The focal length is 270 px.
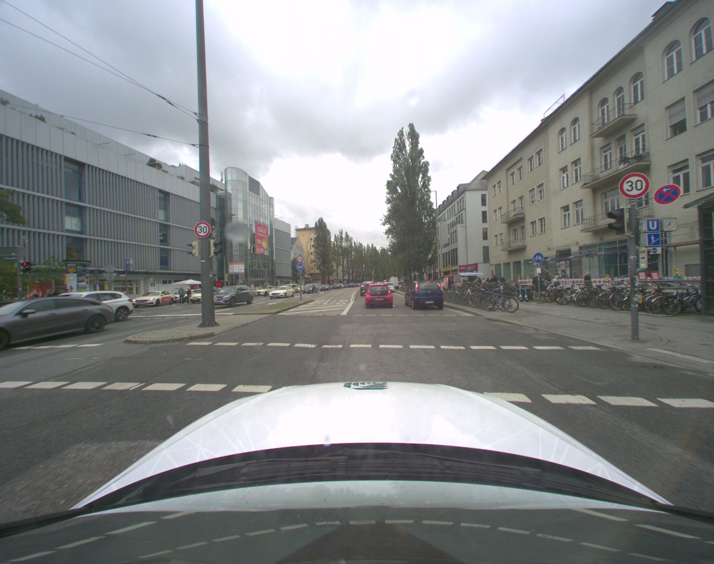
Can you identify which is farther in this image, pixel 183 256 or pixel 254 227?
pixel 254 227

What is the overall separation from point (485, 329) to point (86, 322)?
45.0ft

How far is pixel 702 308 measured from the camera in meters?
7.98

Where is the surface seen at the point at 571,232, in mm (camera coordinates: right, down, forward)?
(20762, -4662, 26409)

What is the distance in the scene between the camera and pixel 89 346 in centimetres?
771

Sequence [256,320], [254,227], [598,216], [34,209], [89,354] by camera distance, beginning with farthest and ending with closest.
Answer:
1. [254,227]
2. [34,209]
3. [598,216]
4. [256,320]
5. [89,354]

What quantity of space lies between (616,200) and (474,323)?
2268cm

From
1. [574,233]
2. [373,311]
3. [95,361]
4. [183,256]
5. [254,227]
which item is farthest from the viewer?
[254,227]

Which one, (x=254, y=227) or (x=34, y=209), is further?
(x=254, y=227)

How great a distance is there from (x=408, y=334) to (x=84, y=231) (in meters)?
45.8

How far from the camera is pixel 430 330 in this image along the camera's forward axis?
837 centimetres

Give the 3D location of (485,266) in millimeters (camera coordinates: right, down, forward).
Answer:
(22185, -2517, 48118)

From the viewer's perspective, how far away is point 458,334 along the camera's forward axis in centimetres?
763

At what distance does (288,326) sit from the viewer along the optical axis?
965 cm

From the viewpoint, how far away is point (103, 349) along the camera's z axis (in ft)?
23.0

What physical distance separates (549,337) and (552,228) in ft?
92.5

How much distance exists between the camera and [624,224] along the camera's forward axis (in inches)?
829

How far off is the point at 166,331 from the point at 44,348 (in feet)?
9.49

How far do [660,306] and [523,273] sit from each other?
2633 cm

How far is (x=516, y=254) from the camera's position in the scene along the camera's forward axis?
36.4m

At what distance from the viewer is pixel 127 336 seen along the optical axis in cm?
899

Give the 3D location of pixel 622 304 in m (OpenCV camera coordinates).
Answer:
(10.54, 0.96, 10.81)

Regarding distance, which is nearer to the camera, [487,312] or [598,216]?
[487,312]
